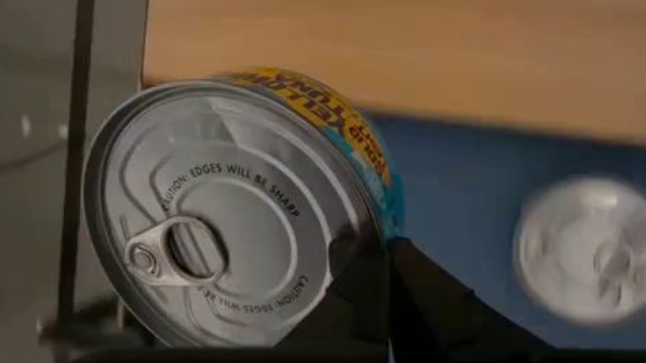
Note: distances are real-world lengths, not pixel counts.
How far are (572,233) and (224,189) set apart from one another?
217 mm

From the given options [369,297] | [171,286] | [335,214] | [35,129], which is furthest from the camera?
[35,129]

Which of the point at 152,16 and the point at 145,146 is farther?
the point at 152,16

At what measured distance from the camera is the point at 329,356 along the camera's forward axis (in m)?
0.035

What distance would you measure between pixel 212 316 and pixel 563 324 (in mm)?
248

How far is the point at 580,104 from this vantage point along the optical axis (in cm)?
22.8

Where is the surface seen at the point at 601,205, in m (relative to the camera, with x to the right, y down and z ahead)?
(0.159, 0.014, 0.239)

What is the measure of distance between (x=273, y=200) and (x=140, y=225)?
0.142 feet

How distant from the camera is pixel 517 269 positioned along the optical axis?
284mm

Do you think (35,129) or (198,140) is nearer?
(198,140)

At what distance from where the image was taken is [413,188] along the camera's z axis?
305 mm

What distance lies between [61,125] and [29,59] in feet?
0.750

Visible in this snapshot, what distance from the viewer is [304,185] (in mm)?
106

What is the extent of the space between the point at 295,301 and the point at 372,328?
56 millimetres

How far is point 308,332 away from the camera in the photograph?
62 millimetres

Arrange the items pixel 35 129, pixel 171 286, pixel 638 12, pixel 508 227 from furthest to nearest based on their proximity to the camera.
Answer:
pixel 35 129 > pixel 508 227 > pixel 638 12 > pixel 171 286

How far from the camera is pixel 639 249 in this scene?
0.233 m

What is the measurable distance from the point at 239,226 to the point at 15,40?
1.594 m

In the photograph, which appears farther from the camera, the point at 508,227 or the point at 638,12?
the point at 508,227

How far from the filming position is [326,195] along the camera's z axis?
4.12 inches

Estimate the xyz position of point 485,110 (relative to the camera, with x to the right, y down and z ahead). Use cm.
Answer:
(9.3, -4.0, 24.6)

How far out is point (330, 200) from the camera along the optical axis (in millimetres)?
105

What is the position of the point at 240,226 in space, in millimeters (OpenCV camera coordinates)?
(-21, 12, 115)
